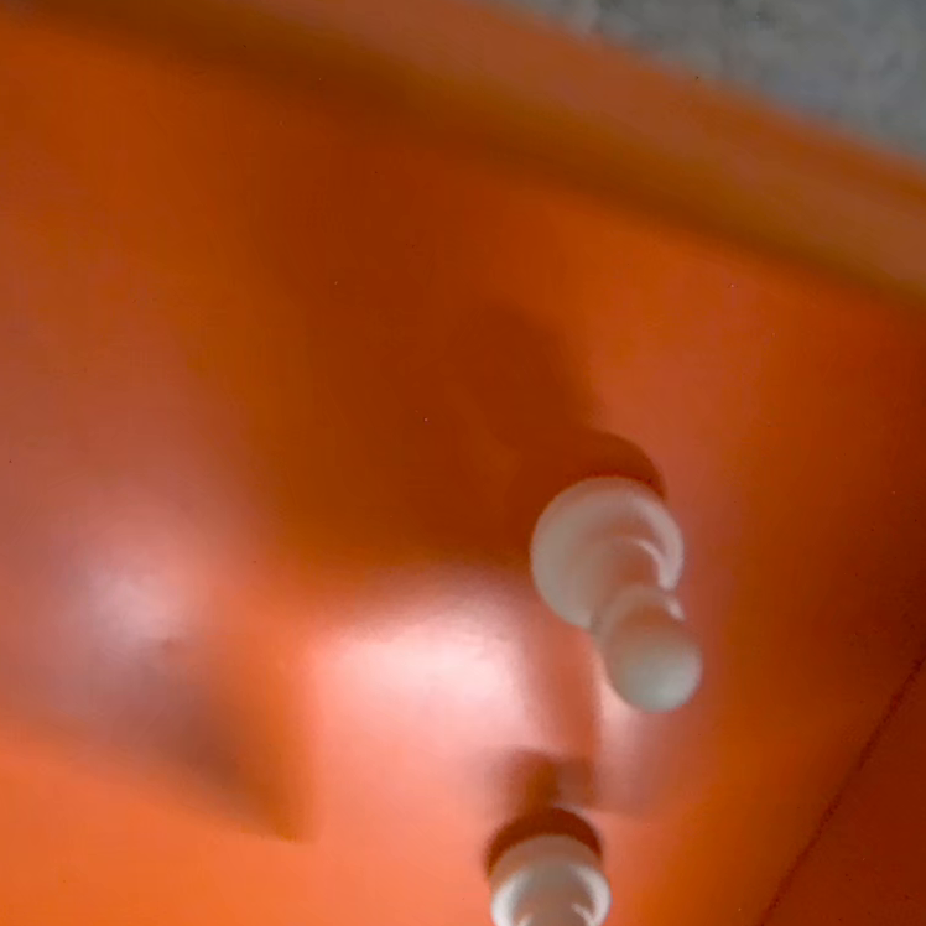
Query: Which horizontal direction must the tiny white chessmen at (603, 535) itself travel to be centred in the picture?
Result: Left.
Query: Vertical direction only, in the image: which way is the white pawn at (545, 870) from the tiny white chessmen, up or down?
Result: Down.
